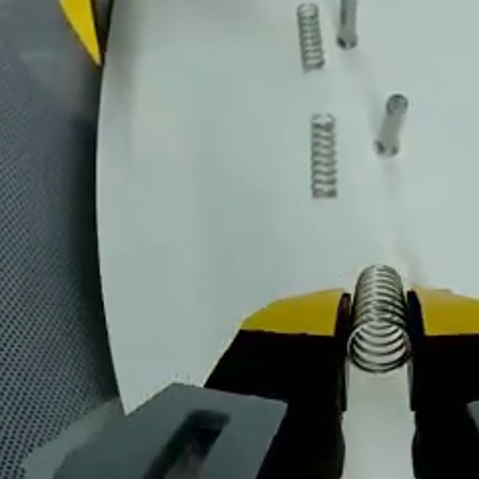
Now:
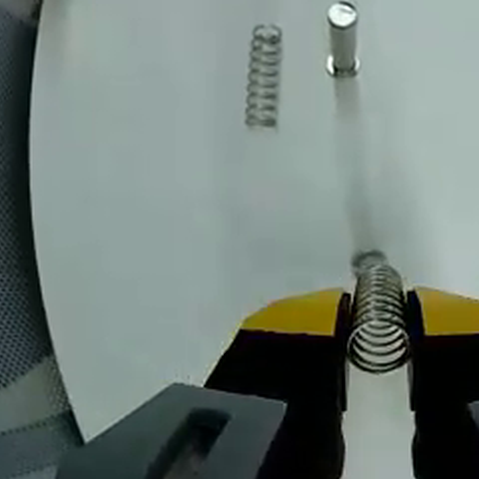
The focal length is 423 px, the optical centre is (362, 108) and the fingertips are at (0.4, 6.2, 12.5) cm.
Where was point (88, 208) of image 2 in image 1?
[164, 272]
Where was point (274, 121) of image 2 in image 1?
[335, 193]
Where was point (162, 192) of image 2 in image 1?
[237, 256]
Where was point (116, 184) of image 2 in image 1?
[192, 250]
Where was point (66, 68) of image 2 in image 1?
[133, 149]
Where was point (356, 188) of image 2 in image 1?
[405, 247]
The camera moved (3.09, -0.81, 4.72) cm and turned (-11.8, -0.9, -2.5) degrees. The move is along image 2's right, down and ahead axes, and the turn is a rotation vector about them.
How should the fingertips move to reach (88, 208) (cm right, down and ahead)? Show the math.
In image 1: (164, 272)
Lens distortion: too large to triangulate
Depth: about 19.3 cm
Right of the camera: about -15.1 cm
Down from the camera: about 5.5 cm
From the fingertips = (right, down, depth) - fingertips = (-15.1, 5.5, 19.3) - (0.4, 6.2, 12.5) = (-15.5, -0.7, 6.8) cm
Between the fingers? no
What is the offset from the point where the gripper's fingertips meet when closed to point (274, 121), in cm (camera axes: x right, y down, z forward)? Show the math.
In image 1: (335, 193)
Lens distortion: small
Corrected for the turn = (335, 193) rotated by (11.8, 0.9, 2.5) degrees = (340, 104)
Shift in x = 340 - 274 = 66 px
Pixels from centre = 340 - 362 = -22 px
Depth = (focal length * move right - pixels from centre * move ahead) / shift = (423 * 3.09 - (-22) * 4.72) / 66 = (1307.07 - (-103.84)) / 66 = 1410.91 / 66 = 21.4 cm
Right of the camera = (x - centre x) * depth / focal length = (274 - 362) * 21.4 / 423 = -4.5 cm
Down from the camera = (y - centre y) * depth / focal length = (121 - 108) * 21.4 / 423 = 0.7 cm
From the fingertips = (right, down, depth) - fingertips = (-4.5, 0.7, 21.4) - (0.4, 6.2, 12.5) = (-4.9, -5.5, 8.9) cm
Between the fingers? no
